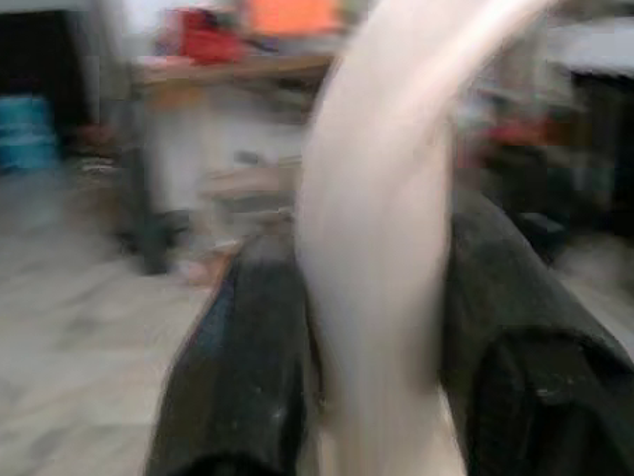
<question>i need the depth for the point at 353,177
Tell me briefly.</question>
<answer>In camera coordinates, the point at 353,177 has a depth of 2.6 in.</answer>
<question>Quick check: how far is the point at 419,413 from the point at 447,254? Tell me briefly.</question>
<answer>As the crow flies, the point at 419,413 to the point at 447,254 is 1.1 in.</answer>
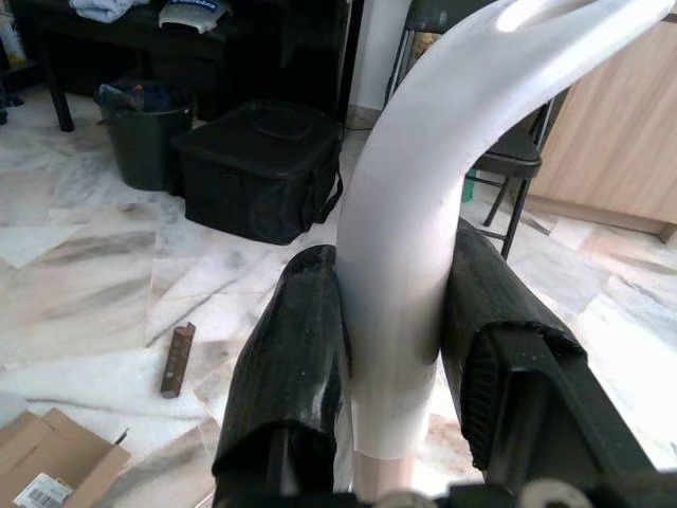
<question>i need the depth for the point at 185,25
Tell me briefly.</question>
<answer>In camera coordinates, the point at 185,25 has a depth of 47.7 in.</answer>
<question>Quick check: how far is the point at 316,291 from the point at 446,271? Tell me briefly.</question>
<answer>As the crow flies, the point at 316,291 to the point at 446,271 is 0.9 in.</answer>
